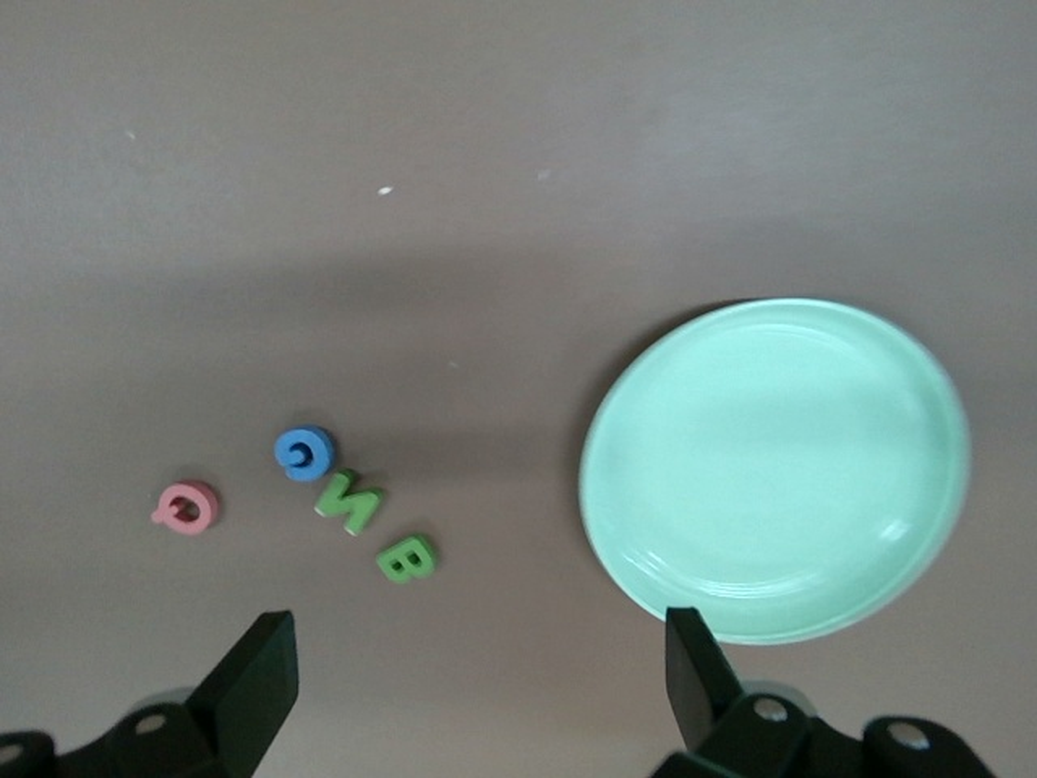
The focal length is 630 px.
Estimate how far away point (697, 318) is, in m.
0.307
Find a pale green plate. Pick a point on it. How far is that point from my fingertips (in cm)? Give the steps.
Where the fingertips would meet: at (480, 620), depth ~ 16.4 cm
Pale green plate: at (775, 465), depth ~ 35.0 cm
Ahead = object depth - fingertip depth = 35.0 - 16.4 = 18.6 cm
Right of the fingertips ~ 15.3 cm
Down from the fingertips ~ -1.8 cm
Total distance = sqrt(ahead**2 + right**2 + down**2) = sqrt(18.6**2 + 15.3**2 + (-1.8)**2) = 24.2 cm
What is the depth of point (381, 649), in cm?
40.1
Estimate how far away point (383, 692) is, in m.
0.411
